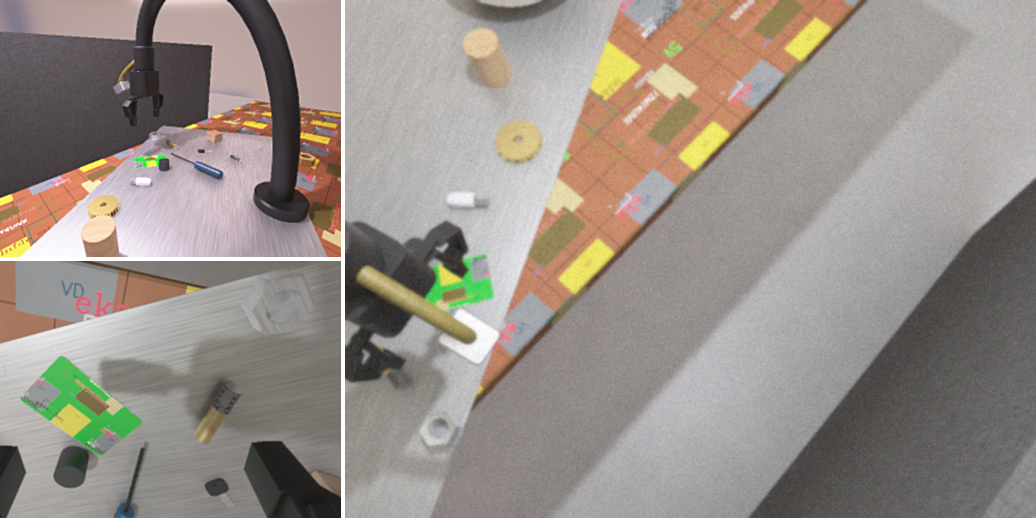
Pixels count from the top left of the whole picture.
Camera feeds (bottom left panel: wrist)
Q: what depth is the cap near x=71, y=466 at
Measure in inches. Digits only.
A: 7.6
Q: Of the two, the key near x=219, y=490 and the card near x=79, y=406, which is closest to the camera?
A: card
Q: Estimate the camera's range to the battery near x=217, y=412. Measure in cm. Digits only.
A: 19.7
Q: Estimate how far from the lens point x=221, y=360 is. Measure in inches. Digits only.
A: 7.5
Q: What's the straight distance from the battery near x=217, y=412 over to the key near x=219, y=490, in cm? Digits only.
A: 10.3
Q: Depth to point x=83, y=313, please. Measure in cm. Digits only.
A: 15.8
